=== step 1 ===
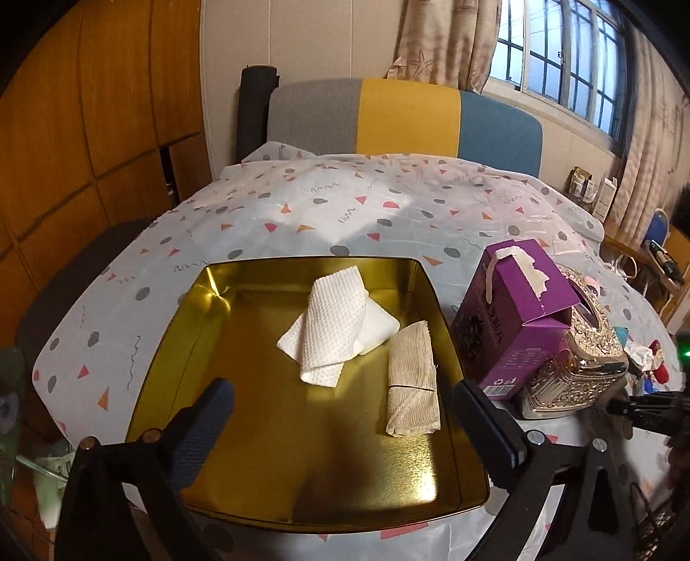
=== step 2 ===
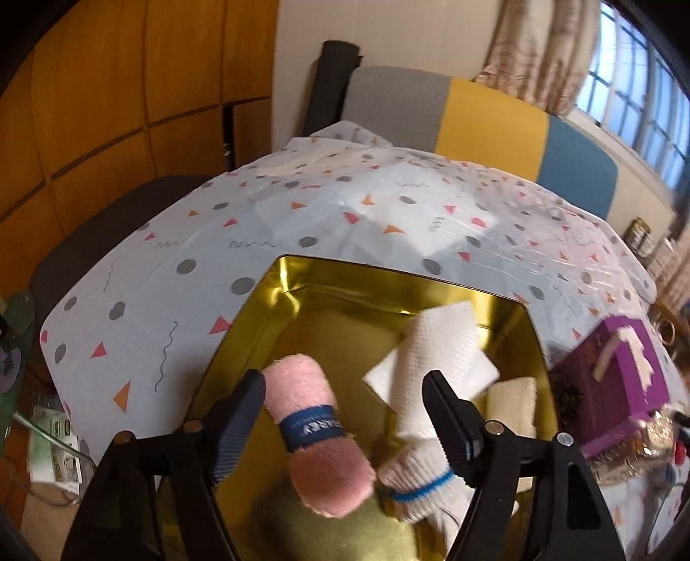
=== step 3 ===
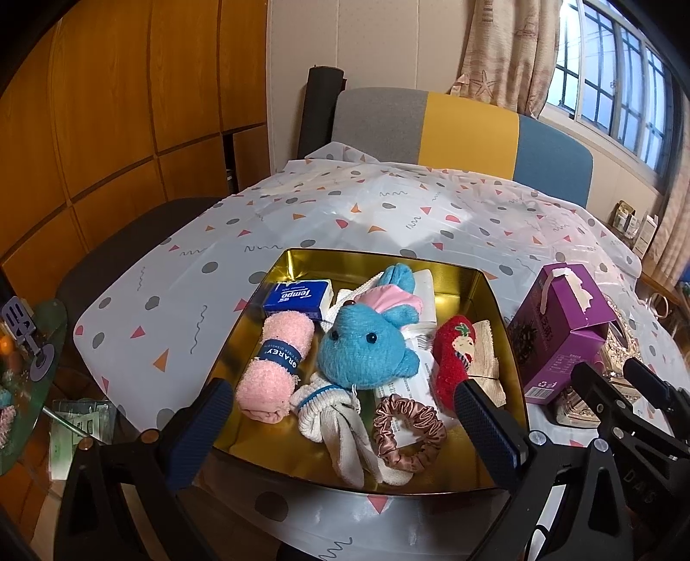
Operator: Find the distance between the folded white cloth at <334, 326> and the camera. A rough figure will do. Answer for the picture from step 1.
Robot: 24 centimeters
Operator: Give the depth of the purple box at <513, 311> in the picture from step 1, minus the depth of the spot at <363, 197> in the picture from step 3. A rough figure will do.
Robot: -40 centimeters
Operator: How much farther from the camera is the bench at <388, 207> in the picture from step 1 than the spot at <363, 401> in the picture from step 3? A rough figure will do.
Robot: 30 centimeters
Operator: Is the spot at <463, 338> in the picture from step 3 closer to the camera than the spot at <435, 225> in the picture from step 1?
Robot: yes
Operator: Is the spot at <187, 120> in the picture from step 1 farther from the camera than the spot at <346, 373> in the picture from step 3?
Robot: yes
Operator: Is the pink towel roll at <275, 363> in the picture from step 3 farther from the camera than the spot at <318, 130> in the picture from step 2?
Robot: no
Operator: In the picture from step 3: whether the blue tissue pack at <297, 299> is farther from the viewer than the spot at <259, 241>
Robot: no
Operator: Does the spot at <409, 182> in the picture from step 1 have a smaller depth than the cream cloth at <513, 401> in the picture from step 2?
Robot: no
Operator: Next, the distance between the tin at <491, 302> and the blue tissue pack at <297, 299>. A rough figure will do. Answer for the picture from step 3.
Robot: 24 centimeters
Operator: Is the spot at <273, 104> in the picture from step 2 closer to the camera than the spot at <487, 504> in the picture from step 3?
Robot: no
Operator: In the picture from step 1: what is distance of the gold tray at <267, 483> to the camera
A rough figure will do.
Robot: 18 centimeters
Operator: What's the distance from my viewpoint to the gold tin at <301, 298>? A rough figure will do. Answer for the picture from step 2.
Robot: 30 centimeters
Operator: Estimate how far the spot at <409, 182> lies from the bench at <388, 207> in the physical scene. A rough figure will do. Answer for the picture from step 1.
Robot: 25 centimeters
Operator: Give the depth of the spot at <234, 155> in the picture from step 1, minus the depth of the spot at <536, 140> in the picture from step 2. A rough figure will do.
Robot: 61 centimeters
